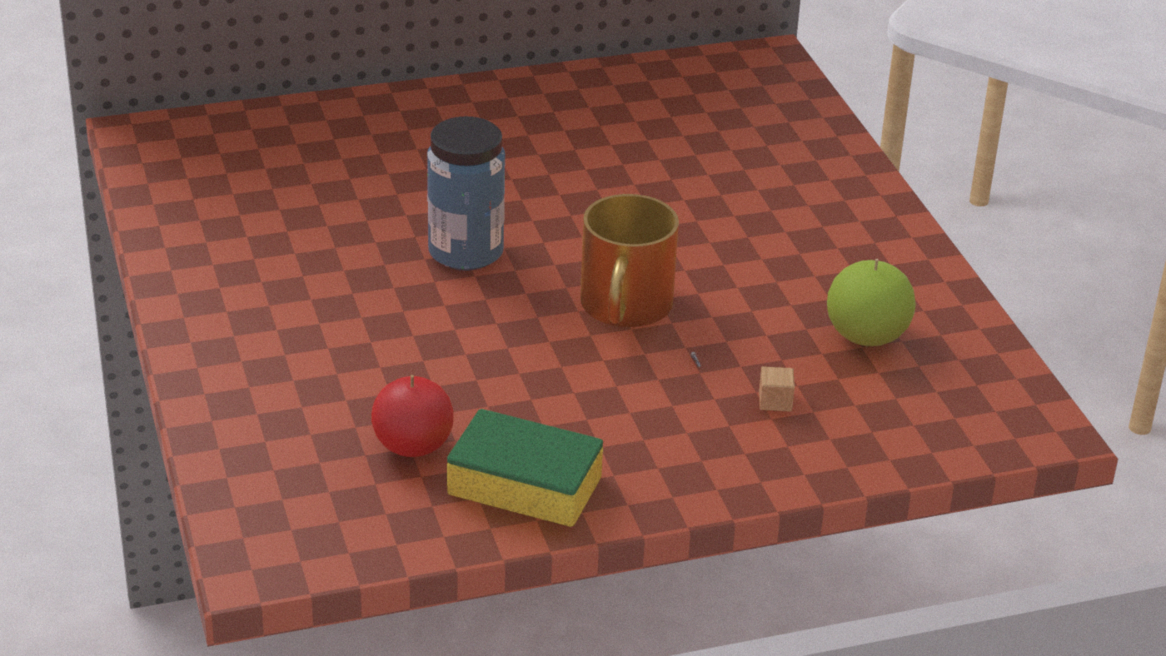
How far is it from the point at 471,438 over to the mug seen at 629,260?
Around 0.8 feet.
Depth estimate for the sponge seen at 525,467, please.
Estimated at 5.5 feet.
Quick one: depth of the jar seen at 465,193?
The depth is 6.3 feet.
